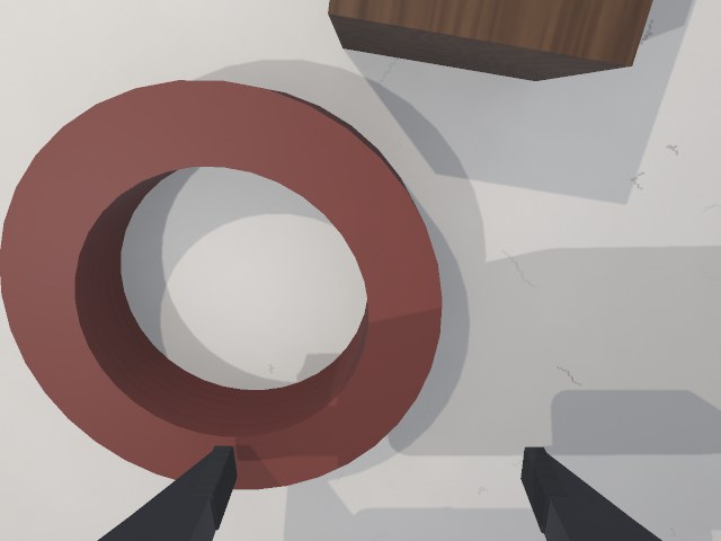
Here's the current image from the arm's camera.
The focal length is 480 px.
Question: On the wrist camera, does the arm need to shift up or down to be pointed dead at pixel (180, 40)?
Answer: up

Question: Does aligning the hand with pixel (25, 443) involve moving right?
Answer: no

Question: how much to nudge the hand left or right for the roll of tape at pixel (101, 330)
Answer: left: 7.8cm

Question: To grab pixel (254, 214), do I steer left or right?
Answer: left

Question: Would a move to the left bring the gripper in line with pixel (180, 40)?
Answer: yes

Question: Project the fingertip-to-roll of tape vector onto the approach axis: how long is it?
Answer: 1.4cm

